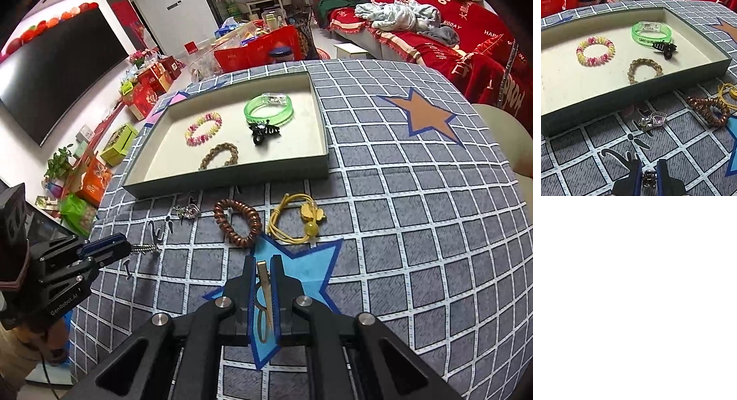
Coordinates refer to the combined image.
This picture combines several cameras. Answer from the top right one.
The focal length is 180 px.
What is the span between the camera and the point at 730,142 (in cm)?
19.3

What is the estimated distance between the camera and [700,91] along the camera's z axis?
0.24m

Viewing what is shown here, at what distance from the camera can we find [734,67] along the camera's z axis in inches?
11.67

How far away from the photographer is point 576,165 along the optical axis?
0.534 feet

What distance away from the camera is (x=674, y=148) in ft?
0.60

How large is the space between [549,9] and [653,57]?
0.60 meters

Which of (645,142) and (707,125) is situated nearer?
(645,142)

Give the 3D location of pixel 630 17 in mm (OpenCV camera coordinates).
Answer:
(-20, -171, 349)

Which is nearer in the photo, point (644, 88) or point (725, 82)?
point (644, 88)

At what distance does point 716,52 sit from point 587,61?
21.3 cm

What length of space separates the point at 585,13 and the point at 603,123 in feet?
1.11

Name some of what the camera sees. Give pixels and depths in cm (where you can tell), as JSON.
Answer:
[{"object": "pink-yellow coil bracelet", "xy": [595, 50]}, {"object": "green bangle", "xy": [652, 32]}, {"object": "yellow cord tie", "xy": [732, 95]}, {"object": "shallow box tray", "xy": [595, 105], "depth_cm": 18.6}, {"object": "brown coil tie", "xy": [708, 109]}, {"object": "braided band", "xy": [644, 70]}]

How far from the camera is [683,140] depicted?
0.628ft

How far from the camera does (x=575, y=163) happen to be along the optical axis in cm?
16.4

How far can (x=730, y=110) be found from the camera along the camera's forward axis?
0.743 ft

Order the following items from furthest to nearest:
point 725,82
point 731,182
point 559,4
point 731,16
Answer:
point 559,4 > point 731,16 > point 725,82 > point 731,182

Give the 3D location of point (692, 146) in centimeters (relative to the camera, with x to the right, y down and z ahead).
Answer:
(6.0, 5.3, 18.7)

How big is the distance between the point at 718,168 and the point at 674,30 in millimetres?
295
